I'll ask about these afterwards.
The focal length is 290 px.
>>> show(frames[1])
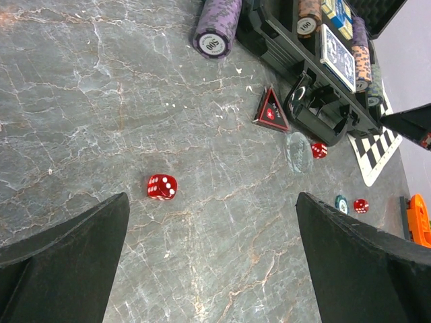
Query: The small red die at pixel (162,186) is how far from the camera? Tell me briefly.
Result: 0.23 m from the camera.
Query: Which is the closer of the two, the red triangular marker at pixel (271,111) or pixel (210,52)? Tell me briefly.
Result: The closer one is pixel (210,52).
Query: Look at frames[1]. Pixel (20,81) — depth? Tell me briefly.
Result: 0.19 m.
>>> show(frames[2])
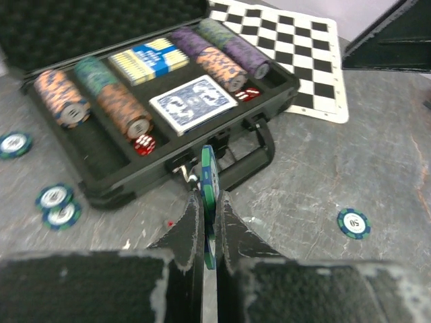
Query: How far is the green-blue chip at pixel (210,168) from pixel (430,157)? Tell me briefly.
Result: Around 0.45 m, point to point.
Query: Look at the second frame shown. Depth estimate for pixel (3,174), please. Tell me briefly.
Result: 0.35 m or so.
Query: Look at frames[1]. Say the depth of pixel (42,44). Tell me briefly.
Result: The depth is 0.20 m.
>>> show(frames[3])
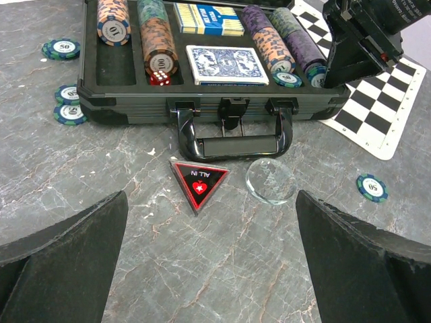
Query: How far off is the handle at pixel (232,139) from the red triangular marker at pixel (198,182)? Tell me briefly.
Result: 0.06 m
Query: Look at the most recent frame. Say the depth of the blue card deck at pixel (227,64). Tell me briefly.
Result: 0.35 m or so.
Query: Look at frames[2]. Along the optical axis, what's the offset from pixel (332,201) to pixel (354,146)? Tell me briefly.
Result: 0.06 m farther.
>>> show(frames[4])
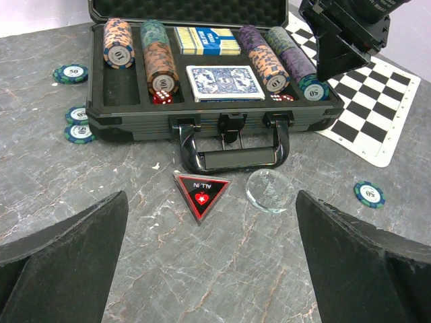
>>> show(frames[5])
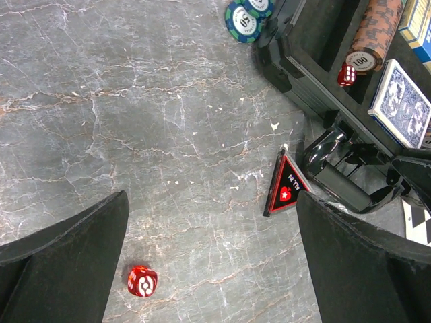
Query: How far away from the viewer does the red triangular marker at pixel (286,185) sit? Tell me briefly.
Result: Somewhere near 0.30 m.
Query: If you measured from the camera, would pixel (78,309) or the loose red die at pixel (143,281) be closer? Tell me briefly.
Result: Pixel (78,309) is nearer the lens.
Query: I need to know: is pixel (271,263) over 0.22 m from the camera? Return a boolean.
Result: true
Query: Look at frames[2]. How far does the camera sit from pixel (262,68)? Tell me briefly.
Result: It's 0.43 m away.
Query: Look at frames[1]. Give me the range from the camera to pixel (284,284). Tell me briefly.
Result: About 0.32 m from the camera.
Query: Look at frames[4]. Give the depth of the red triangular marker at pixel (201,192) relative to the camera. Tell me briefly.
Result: The red triangular marker at pixel (201,192) sits about 0.32 m away.
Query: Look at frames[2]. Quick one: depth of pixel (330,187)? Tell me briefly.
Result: Roughly 0.39 m from the viewpoint.
